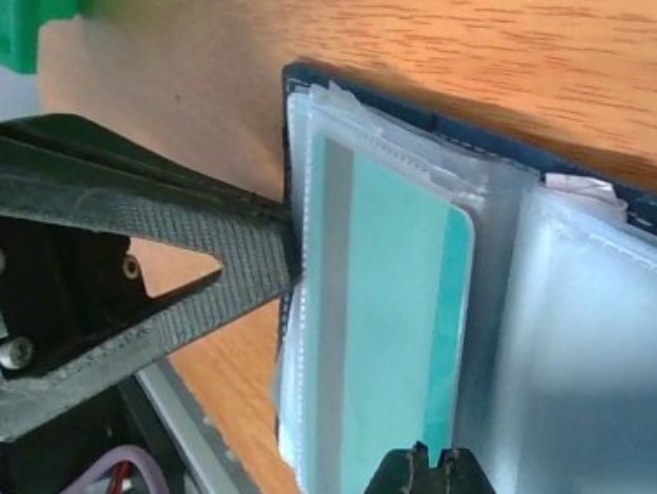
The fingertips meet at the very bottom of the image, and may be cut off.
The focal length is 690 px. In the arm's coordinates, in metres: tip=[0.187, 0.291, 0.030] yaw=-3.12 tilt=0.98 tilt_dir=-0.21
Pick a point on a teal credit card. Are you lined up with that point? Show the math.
Teal credit card: pixel (389, 241)
Spot straight below the gripper: (503, 454)
Gap right in the picture ≈ -0.022 m
Gap up in the picture ≈ 0.028 m
Picture right, in the arm's axes = (cos(yaw), sin(yaw)) = (cos(-3.12), sin(-3.12)) = (-1.000, -0.022)
Picture up, in the arm's axes = (-sin(yaw), cos(yaw)) = (0.022, -1.000)
Move = gap right * picture right + gap up * picture up = -0.022 * (-1.000, -0.022) + 0.028 * (0.022, -1.000) = (0.023, -0.028) m
Target = tip + move = (0.187, 0.291) + (0.023, -0.028) = (0.210, 0.263) m
Distance to move = sqrt(0.023^2 + (-0.028)^2) = 0.036 m
Lined up (within 0.02 m)? 0.036 >= 0.02, so no
